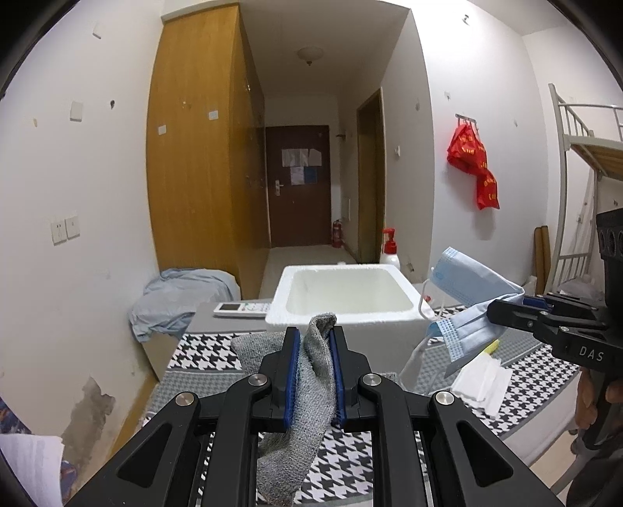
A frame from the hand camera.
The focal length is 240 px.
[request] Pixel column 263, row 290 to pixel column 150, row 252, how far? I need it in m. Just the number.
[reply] 1.30
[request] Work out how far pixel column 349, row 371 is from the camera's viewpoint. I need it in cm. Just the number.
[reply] 9
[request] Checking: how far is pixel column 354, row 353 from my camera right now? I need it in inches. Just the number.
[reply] 4
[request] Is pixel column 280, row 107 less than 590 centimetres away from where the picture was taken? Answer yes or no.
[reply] Yes.
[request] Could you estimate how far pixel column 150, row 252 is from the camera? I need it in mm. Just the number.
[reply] 1309
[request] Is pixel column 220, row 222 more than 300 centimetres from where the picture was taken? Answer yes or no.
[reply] No.
